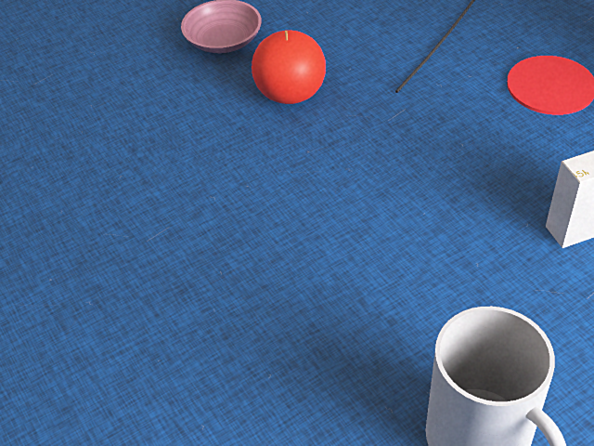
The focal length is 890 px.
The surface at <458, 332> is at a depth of 628 mm.
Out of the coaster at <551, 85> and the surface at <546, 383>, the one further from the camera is the coaster at <551, 85>.
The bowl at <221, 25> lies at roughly 1029 mm from the camera.
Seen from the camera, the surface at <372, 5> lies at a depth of 1048 mm.
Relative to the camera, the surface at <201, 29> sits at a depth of 1023 mm.
